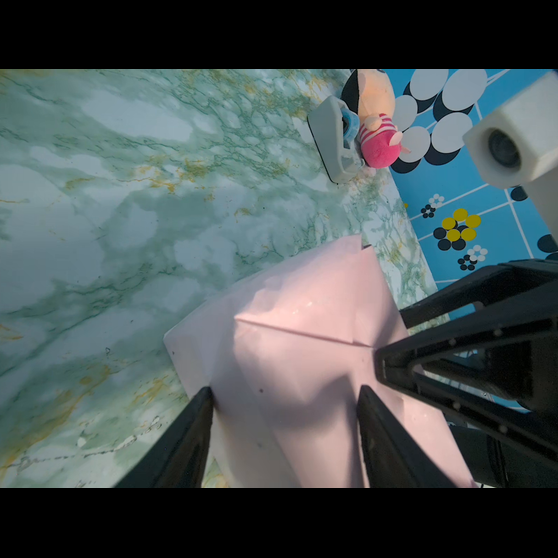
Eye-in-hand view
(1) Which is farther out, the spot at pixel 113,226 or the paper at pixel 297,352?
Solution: Comparing how far the spot at pixel 113,226 and the paper at pixel 297,352 are from the camera, the farther is the spot at pixel 113,226.
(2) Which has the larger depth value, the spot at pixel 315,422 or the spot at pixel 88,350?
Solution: Of the spot at pixel 315,422 and the spot at pixel 88,350, the one with the larger depth is the spot at pixel 88,350.
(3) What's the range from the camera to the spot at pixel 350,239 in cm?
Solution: Seen from the camera, the spot at pixel 350,239 lies at a depth of 11.2 cm.
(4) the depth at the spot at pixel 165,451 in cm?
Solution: The camera is separated from the spot at pixel 165,451 by 6.6 cm.
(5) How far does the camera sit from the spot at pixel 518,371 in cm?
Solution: Relative to the camera, the spot at pixel 518,371 sits at a depth of 12.1 cm.
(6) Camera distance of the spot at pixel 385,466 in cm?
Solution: From the lens, the spot at pixel 385,466 is about 7.3 cm away.
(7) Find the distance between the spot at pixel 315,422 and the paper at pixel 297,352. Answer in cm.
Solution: A string stretched from the spot at pixel 315,422 to the paper at pixel 297,352 would measure 2.2 cm.
